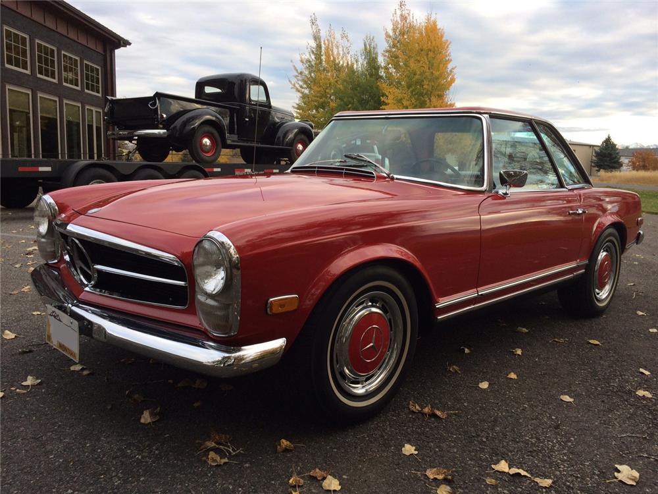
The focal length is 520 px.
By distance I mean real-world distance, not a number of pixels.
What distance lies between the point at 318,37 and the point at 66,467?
87.4ft

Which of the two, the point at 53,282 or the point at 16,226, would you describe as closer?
the point at 53,282

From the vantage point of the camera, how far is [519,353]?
351cm

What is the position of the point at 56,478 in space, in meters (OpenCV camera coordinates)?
(-1.04, 0.89, 2.01)

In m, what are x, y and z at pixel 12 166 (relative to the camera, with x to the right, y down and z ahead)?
(-4.95, -1.25, 8.20)

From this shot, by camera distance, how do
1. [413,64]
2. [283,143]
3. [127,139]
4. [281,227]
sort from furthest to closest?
1. [413,64]
2. [283,143]
3. [127,139]
4. [281,227]

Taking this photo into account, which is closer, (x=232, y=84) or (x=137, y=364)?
(x=137, y=364)

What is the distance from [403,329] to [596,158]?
2778 inches

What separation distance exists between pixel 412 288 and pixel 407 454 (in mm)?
777

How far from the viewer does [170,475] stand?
2.05 m

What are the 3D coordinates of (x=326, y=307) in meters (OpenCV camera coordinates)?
(-0.01, 0.25, 2.19)

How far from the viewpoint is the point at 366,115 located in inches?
148

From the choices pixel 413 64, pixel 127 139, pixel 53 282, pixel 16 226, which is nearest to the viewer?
pixel 53 282

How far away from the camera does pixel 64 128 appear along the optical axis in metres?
16.6

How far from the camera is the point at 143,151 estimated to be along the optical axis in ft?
37.0

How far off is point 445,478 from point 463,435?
0.38 metres

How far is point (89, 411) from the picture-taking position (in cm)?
251

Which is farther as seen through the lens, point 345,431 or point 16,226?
point 16,226

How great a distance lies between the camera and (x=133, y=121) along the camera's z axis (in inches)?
416

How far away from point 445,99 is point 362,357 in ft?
67.6

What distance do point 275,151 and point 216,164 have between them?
2.40m

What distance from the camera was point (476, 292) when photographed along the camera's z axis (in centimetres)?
298

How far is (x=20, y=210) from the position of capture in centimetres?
1041
